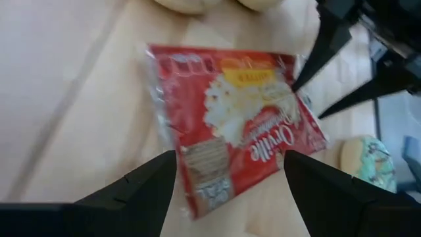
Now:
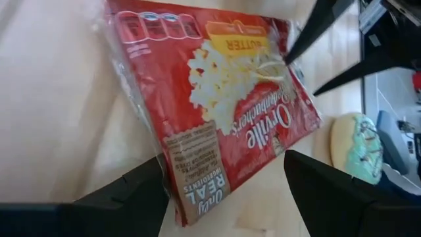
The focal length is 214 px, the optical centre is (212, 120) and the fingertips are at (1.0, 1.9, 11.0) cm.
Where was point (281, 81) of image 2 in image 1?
[286, 105]
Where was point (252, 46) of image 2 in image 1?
[259, 77]
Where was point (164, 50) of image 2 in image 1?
[188, 83]
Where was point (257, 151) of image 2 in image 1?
[261, 164]
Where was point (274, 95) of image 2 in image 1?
[278, 117]
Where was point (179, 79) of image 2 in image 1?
[197, 104]
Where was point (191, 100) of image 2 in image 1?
[204, 120]
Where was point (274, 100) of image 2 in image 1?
[278, 121]
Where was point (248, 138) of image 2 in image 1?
[252, 152]
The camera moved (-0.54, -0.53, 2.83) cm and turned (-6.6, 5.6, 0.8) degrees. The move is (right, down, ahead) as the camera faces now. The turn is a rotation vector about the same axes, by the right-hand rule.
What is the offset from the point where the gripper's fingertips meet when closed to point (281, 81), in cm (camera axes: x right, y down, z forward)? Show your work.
Match in image 1: (286, 105)
Lens distortion: small
Without the rotation = (286, 105) rotated by (6.6, -5.6, -0.8) degrees = (264, 80)
Parallax in x = 264 - 281 = -17 px
Pixels from centre = 264 - 212 = 52 px
Depth = (focal length * move right - pixels from centre * move ahead) / parallax = (214 * (-0.54) - 52 * 2.83) / (-17) = (-115.56 - 147.16) / (-17) = -262.72 / (-17) = 15.5 cm
Right of the camera = (x - centre x) * depth / focal length = (281 - 212) * 15.5 / 214 = 5.0 cm
Down from the camera = (y - centre y) * depth / focal length = (81 - 120) * 15.5 / 214 = -2.8 cm
Offset = (right, down, depth) - fingertips = (5.0, -2.8, 15.5) - (1.0, 1.9, 11.0) = (4.0, -4.7, 4.5) cm
Between the fingers? no
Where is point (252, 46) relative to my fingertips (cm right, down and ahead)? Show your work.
Match in image 1: (259, 77)
Lens distortion: small
Without the rotation = (259, 77) rotated by (6.6, -5.6, -0.8) degrees = (238, 51)
Parallax in x = 238 - 252 = -14 px
Pixels from centre = 238 - 212 = 26 px
Depth = (focal length * move right - pixels from centre * move ahead) / parallax = (214 * (-0.54) - 26 * 2.83) / (-14) = (-115.56 - 73.58) / (-14) = -189.14 / (-14) = 13.5 cm
Right of the camera = (x - centre x) * depth / focal length = (252 - 212) * 13.5 / 214 = 2.5 cm
Down from the camera = (y - centre y) * depth / focal length = (46 - 120) * 13.5 / 214 = -4.7 cm
Offset = (right, down, depth) - fingertips = (2.5, -4.7, 13.5) - (1.0, 1.9, 11.0) = (1.5, -6.6, 2.5) cm
Between the fingers? no
